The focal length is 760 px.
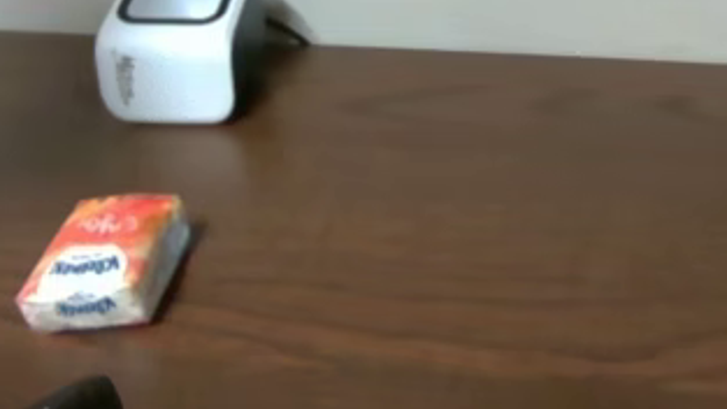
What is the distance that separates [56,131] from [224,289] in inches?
8.61

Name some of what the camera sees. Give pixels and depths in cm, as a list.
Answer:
- scanner (184, 33): 49.7 cm
- orange packet (103, 263): 35.2 cm

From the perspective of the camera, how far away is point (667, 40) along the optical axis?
55.7 cm

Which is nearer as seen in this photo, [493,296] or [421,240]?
[493,296]

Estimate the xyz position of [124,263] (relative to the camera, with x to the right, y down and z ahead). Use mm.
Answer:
(-101, 25, 351)

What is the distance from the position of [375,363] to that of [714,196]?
22.3 centimetres

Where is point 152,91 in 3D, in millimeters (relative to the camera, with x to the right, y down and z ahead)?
(-132, -73, 512)

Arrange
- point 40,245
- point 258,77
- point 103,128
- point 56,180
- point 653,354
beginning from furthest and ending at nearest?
1. point 258,77
2. point 103,128
3. point 56,180
4. point 40,245
5. point 653,354

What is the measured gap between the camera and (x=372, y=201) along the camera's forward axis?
435 mm

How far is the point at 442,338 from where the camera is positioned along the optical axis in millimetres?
339

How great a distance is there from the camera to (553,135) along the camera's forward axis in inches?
18.94

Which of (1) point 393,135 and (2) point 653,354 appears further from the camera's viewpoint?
(1) point 393,135

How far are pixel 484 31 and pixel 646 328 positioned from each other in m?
0.328

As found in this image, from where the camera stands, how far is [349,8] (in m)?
0.607

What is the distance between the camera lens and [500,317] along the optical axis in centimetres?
34.6

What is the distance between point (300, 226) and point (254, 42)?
0.637 feet

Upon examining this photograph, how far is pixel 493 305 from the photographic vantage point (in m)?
0.353

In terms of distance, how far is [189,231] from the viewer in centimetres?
42.3
